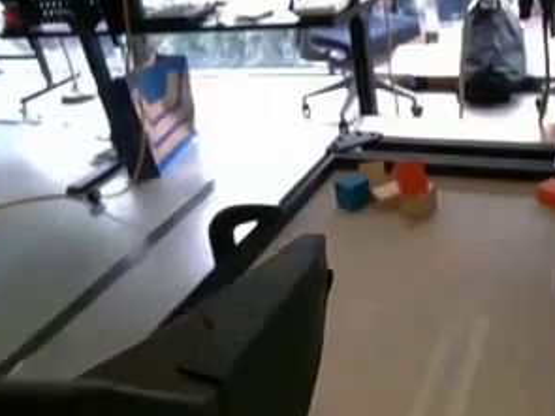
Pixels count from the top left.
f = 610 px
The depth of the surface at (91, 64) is 2.98 m.
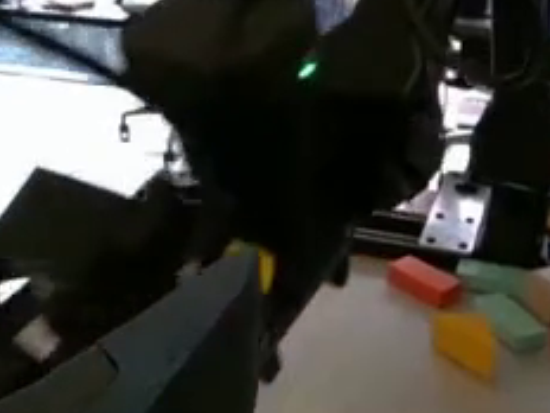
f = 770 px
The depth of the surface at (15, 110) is 3.62 m.
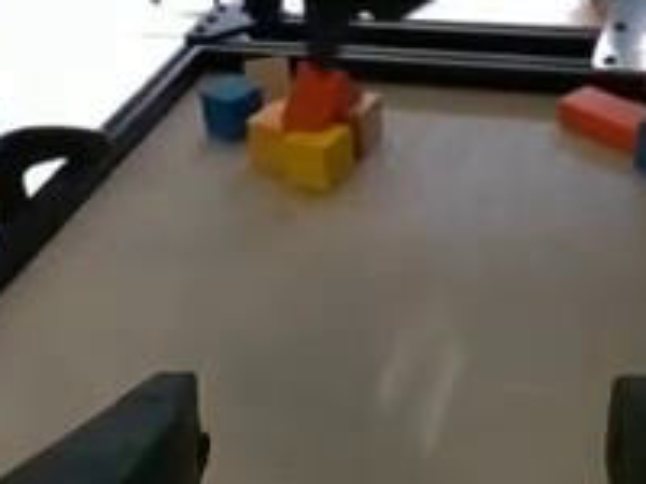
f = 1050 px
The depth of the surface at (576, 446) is 0.44 m.
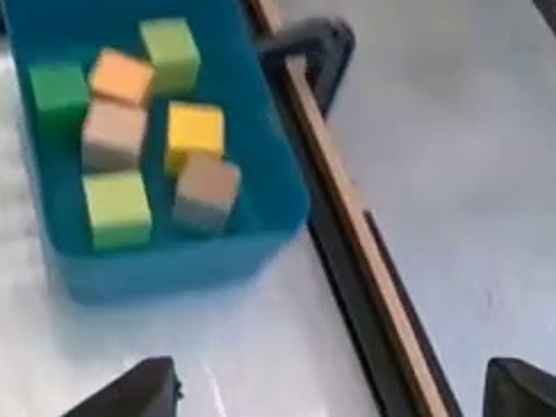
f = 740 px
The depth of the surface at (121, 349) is 0.38 m.
